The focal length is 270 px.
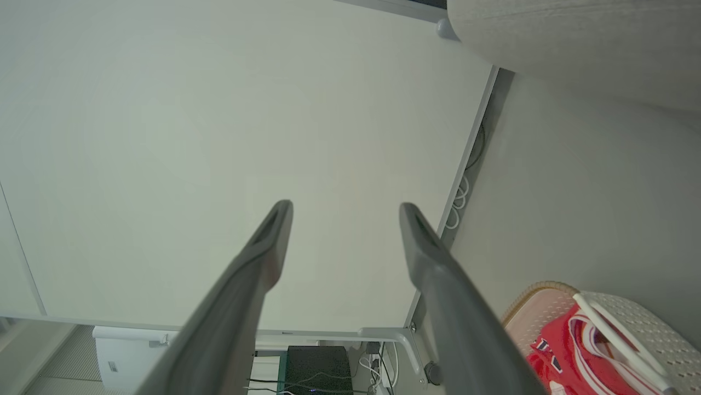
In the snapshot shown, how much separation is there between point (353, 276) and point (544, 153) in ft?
1.978

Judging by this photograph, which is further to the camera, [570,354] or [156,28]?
[156,28]

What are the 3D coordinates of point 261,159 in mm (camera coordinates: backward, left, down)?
(-656, 214, -90)

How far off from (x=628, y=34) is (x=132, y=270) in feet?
3.357

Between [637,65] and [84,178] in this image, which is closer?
[637,65]

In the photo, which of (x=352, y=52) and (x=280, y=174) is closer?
(x=352, y=52)

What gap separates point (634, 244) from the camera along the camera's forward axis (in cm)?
38.6

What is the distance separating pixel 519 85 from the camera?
0.648m

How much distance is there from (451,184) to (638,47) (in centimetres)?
61.3

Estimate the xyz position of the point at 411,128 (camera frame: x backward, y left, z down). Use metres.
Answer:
(-0.674, -0.158, -0.169)

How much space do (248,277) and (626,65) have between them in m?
0.273

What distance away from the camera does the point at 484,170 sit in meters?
0.752

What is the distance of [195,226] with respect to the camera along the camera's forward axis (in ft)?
2.322

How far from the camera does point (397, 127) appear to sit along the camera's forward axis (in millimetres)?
669

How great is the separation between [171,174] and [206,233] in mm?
179

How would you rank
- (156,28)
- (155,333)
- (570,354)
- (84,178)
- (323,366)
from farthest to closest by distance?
(323,366) → (155,333) → (84,178) → (156,28) → (570,354)

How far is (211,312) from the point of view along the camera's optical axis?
0.062 meters

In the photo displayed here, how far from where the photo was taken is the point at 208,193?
674 mm

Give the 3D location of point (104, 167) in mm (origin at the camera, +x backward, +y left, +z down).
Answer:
(-612, 577, -68)

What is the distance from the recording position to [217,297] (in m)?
0.066

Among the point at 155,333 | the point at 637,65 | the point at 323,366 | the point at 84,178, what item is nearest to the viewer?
the point at 637,65

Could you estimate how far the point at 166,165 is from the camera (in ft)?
2.071

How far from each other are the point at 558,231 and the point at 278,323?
0.830m
